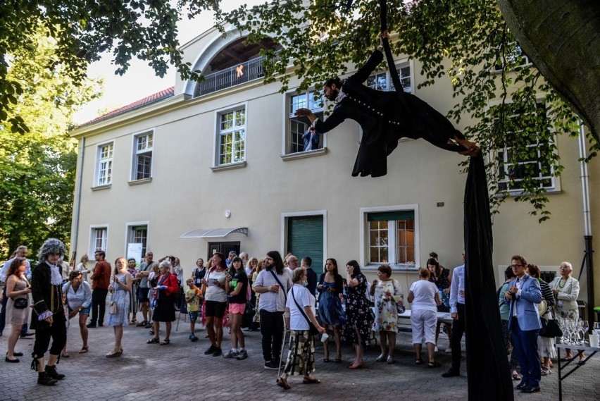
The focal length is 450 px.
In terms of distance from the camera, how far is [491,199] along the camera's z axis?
870 cm

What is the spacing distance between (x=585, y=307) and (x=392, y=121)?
7.60 meters

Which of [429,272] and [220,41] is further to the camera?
[220,41]

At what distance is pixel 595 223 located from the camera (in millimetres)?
9094

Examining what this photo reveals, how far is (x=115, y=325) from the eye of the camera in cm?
811

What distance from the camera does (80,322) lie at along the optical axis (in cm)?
846

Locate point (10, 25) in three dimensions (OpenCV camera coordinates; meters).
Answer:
(-4.39, -2.67, 6.82)

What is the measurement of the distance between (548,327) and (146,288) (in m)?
9.20

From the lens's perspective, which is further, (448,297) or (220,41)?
(220,41)

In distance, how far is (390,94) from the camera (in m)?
3.70

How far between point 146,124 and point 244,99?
218 inches

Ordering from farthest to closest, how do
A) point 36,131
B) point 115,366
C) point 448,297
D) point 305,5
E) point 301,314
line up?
point 36,131, point 305,5, point 448,297, point 115,366, point 301,314

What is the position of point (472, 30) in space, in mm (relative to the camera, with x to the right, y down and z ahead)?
(2982, -2928, 7746)

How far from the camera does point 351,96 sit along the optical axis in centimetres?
382

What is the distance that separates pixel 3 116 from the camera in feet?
18.3

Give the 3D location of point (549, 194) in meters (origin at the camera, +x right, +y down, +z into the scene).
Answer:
(5.36, -0.12, 9.63)

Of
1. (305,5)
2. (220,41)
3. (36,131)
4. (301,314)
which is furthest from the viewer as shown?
(36,131)

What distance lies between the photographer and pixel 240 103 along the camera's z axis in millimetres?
15680

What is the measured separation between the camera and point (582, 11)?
227cm

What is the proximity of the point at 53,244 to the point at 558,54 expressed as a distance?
6775 mm

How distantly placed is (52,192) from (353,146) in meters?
21.1

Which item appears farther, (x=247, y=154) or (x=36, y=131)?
(x=36, y=131)

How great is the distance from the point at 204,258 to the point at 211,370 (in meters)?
8.74
